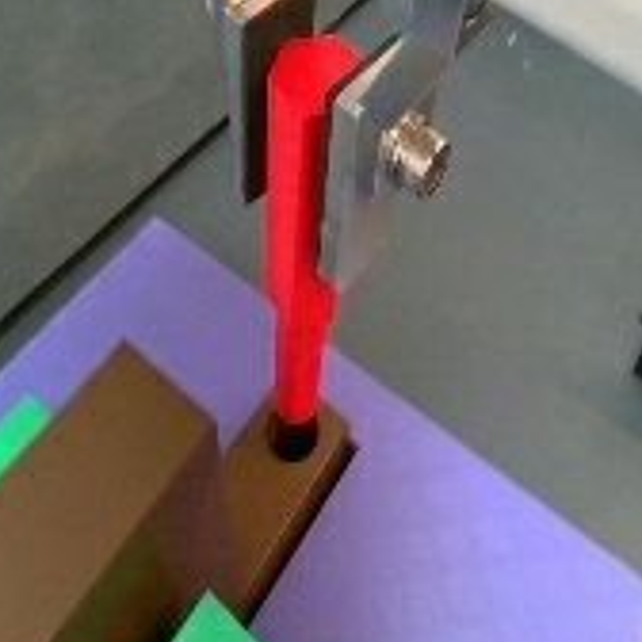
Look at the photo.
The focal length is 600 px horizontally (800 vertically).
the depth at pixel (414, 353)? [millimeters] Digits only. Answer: 315
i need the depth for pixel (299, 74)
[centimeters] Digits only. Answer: 13.0
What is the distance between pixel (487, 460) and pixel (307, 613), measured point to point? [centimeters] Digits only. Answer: 12.6
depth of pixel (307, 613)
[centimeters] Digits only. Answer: 18.9
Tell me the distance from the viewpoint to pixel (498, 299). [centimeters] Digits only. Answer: 33.6
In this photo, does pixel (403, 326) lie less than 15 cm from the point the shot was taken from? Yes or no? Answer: No.
